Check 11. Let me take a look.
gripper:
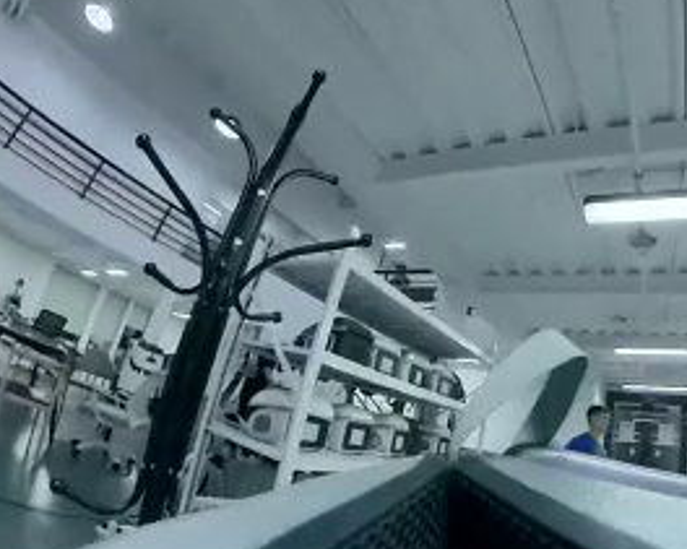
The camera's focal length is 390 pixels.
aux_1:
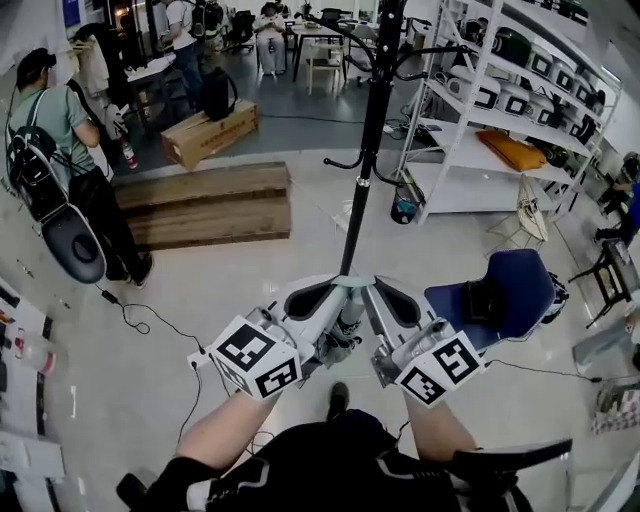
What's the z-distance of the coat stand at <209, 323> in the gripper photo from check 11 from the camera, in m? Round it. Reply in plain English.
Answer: Estimated at 0.6 meters.
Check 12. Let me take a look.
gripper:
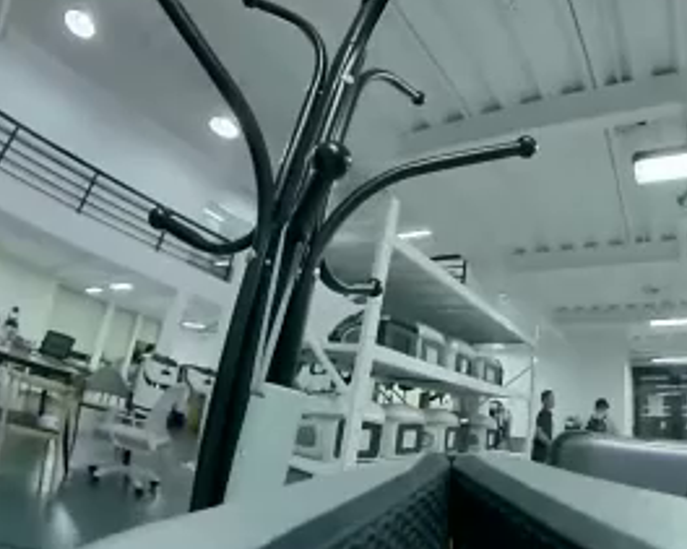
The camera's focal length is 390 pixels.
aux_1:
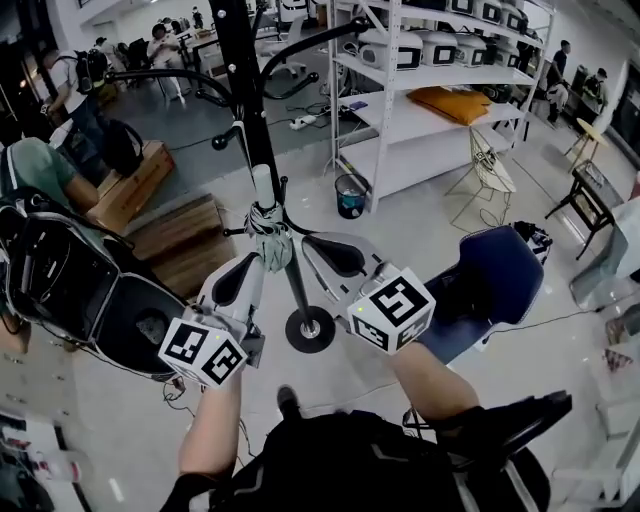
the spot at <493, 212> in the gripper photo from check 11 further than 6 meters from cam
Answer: No.
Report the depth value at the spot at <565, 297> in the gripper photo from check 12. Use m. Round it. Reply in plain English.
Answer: 3.7 meters from the camera.
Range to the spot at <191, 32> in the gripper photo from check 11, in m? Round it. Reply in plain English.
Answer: 2.1 meters or so.
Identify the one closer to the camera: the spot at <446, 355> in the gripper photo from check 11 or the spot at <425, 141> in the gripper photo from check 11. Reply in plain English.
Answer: The spot at <425, 141> in the gripper photo from check 11 is the nearer one.
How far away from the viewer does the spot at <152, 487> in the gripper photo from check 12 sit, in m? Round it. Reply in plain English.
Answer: That's 2.9 meters.
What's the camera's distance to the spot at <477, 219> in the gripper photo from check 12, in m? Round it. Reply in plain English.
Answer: It's about 3.2 meters away.
